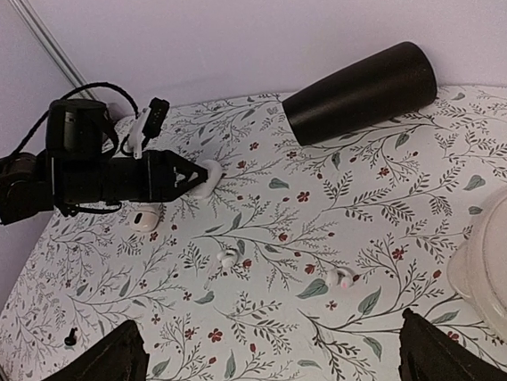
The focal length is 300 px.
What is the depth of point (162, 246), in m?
0.420
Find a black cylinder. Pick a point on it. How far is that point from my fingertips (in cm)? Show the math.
Where the fingertips would meet: at (271, 338), depth ≈ 9.3 cm
Black cylinder: at (389, 84), depth ≈ 35.8 cm
Ahead = object depth − fingertip depth = 35.8 − 9.3 = 26.5 cm
Right of the fingertips ≈ 15.7 cm
Down from the fingertips ≈ -18.0 cm
Distance = √(ahead² + right² + down²) = √(26.5² + 15.7² + (-18.0)²) = 35.7 cm
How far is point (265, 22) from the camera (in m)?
0.451
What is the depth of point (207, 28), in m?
0.490
